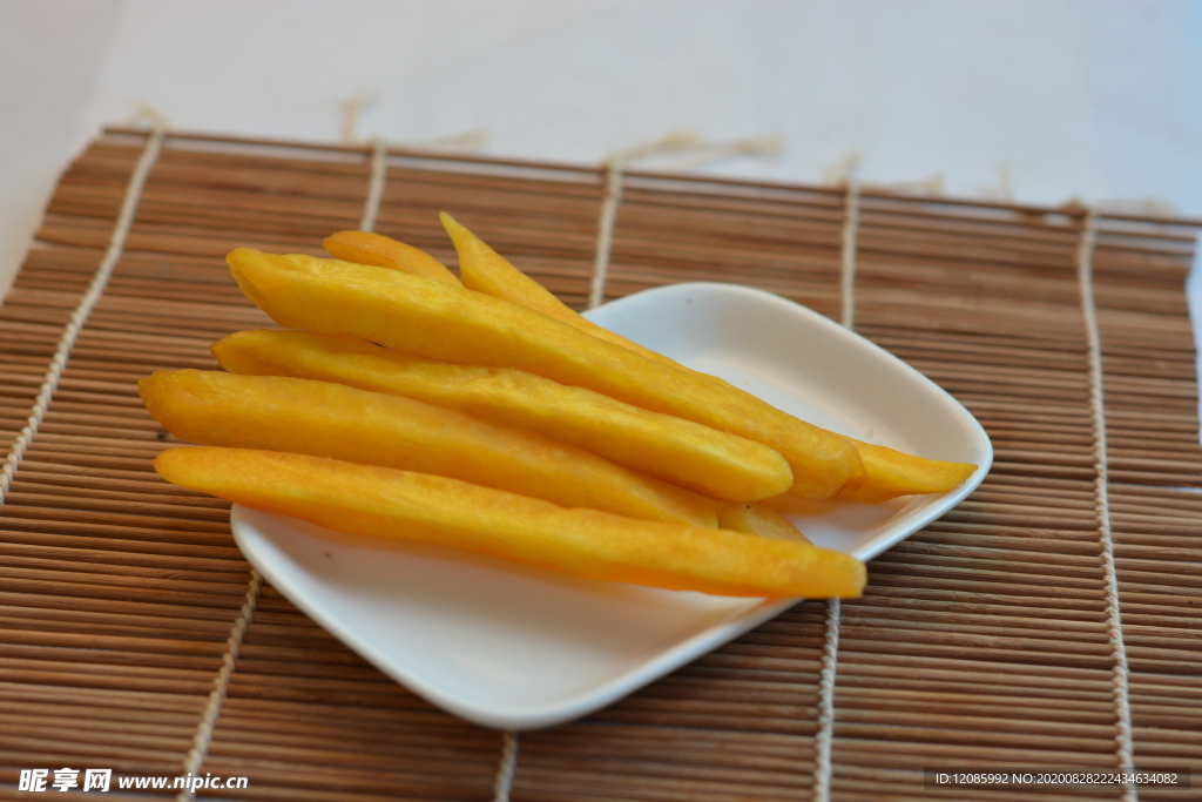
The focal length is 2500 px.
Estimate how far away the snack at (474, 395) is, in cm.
45.1
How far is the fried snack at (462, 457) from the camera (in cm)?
44.4
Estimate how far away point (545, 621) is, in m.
0.444
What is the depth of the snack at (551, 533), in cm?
42.7
